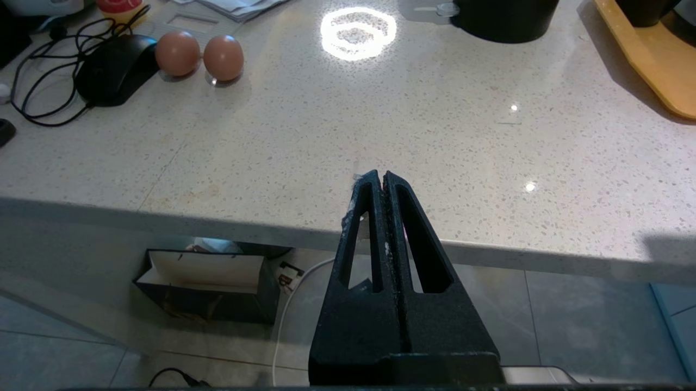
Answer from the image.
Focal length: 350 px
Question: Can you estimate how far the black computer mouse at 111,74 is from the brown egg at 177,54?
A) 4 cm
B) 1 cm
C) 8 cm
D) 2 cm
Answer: C

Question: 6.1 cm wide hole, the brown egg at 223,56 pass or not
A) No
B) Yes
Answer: B

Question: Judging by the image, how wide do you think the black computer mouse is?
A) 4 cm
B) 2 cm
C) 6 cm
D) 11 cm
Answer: C

